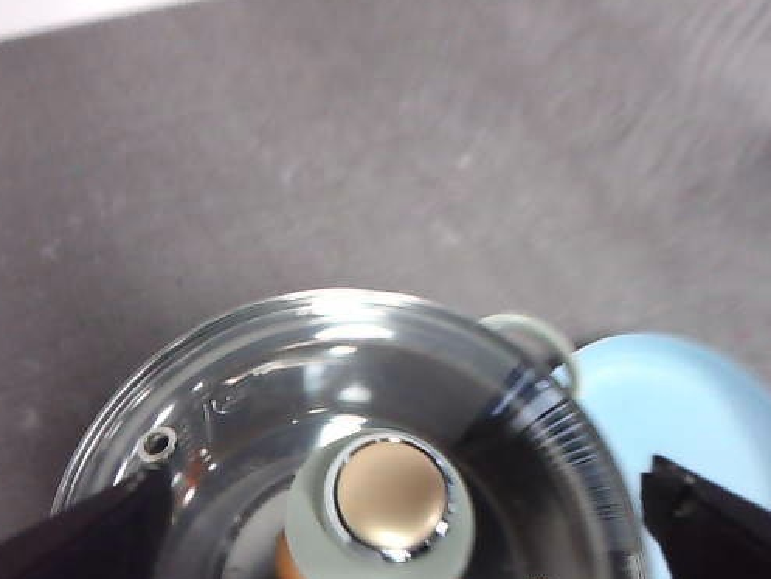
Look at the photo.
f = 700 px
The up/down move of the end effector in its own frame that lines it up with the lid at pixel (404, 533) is 76 mm down.
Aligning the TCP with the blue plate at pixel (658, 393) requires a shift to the right.
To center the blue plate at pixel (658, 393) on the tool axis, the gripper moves 180 mm right and 145 mm down.
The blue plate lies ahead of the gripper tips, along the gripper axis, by 352 mm.
